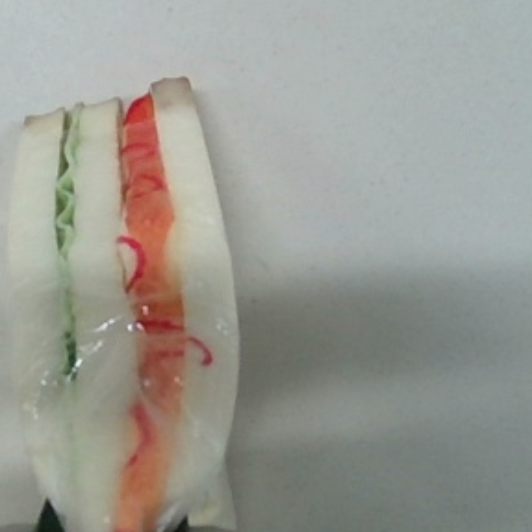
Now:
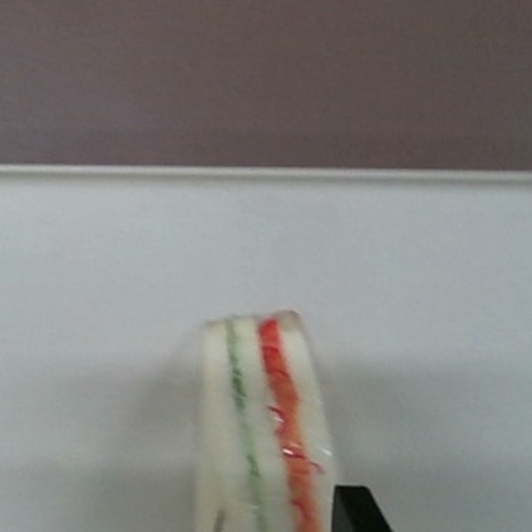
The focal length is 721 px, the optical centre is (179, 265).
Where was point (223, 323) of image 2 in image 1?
[57, 117]
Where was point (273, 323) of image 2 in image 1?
[146, 104]
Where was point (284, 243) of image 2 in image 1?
out of view
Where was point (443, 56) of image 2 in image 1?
out of view
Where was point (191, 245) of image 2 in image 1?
out of view
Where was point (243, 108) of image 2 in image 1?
out of view
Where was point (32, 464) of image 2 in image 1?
out of view
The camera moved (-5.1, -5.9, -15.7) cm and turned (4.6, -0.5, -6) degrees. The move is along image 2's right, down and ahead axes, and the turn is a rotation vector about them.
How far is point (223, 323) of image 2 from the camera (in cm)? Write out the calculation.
Same point in image 1: (57, 117)
Lens distortion: small
With the camera's turn undone = (57, 117) rotated by (-4.6, 0.5, 6) degrees = (78, 165)
Parallax in y = 165 - 323 = -158 px
Pixels from centre = 165 - 265 = -100 px
Depth = (focal length × move down - pixels from centre × move ahead) / parallax = (721 × (-5.9) - (-100) × (-15.7)) / (-158) = (-4253.9 - 1570) / (-158) = -5823.9 / (-158) = 36.9 cm
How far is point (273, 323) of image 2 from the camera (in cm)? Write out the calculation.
Same point in image 1: (146, 104)
Lens distortion: small
With the camera's turn undone = (146, 104) rotated by (-4.6, 0.5, 6) degrees = (166, 162)
Parallax in y = 162 - 323 = -161 px
Pixels from centre = 162 - 265 = -103 px
Depth = (focal length × move down - pixels from centre × move ahead) / parallax = (721 × (-5.9) - (-103) × (-15.7)) / (-161) = (-4253.9 - 1617.1) / (-161) = -5871 / (-161) = 36.5 cm
